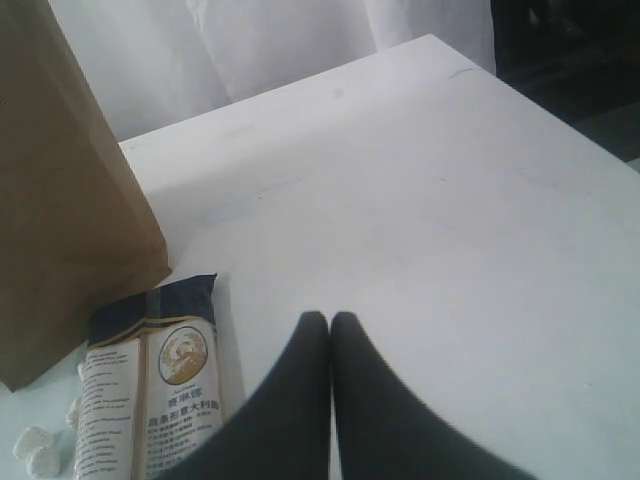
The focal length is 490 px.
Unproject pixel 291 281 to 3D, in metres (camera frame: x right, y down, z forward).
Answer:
(-0.021, 0.048, 0.373)

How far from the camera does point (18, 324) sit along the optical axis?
0.35 meters

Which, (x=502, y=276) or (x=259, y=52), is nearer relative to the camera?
(x=502, y=276)

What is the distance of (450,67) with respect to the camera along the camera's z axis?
59.7 cm

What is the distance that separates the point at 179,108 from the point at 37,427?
52.1 cm

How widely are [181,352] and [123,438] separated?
0.06 meters

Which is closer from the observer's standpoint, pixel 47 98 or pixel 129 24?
pixel 47 98

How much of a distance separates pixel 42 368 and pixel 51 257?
87 millimetres

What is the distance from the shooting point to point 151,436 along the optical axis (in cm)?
26.8

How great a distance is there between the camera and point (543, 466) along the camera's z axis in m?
0.23

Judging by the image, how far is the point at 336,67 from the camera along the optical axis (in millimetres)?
742

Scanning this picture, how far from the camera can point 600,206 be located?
35.5 centimetres

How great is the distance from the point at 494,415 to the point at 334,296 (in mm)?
131

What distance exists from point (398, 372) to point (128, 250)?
23.1 cm

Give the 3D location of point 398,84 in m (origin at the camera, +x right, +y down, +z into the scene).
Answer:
(0.096, -0.163, 0.599)

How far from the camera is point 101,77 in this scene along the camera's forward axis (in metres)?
0.70

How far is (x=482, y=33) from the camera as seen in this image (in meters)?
0.74

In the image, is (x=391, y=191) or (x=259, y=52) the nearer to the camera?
(x=391, y=191)

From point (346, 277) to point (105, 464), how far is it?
0.19 metres

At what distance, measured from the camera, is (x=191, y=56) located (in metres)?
0.70

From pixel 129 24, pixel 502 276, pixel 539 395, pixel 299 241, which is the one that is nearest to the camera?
pixel 539 395

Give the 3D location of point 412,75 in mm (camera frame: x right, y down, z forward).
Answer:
(115, -177, 609)

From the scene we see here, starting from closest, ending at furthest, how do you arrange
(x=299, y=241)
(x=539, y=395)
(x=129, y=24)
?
(x=539, y=395) → (x=299, y=241) → (x=129, y=24)
